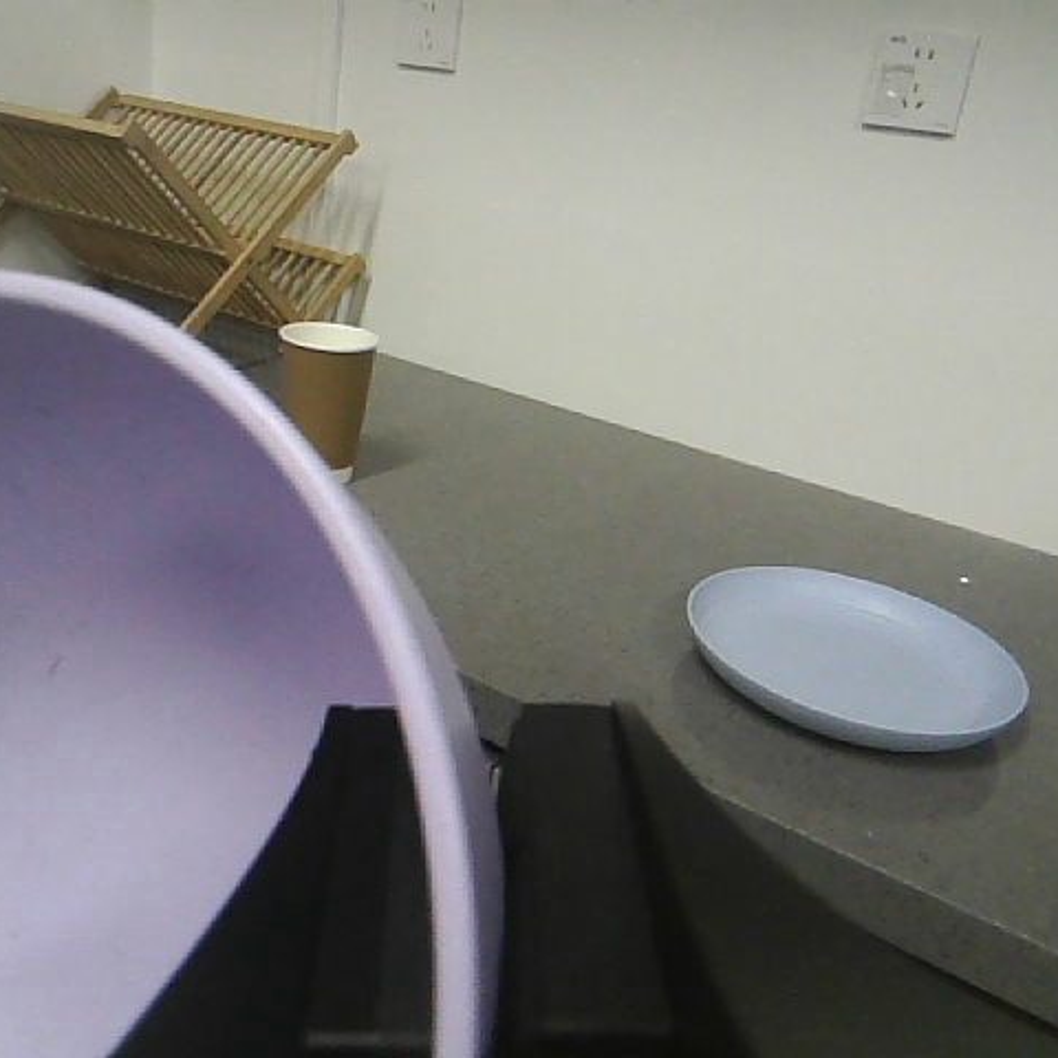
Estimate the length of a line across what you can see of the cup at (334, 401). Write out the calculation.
Physical span ≈ 7.3 cm
Endpoints: (282, 391), (365, 407)
Span in the image = sqrt((365 - 282)^2 + (407 - 391)^2) = 85 px
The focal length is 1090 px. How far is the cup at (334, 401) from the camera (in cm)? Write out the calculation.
Distance = focal length * physical span / span in the image = 1090 * 7.3 / 85 = 93.6 cm
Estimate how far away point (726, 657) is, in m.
0.753
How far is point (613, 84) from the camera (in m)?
1.216
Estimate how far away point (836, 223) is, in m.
1.114
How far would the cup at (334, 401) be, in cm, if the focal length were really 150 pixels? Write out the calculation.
Distance = focal length * physical span / span in the image = 150 * 7.3 / 85 = 12.9 cm
